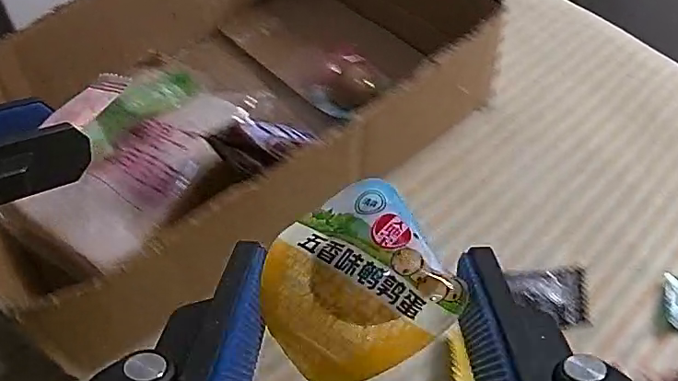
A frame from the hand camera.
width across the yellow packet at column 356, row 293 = 0.036 m
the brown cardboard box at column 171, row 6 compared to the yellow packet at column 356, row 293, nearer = The yellow packet
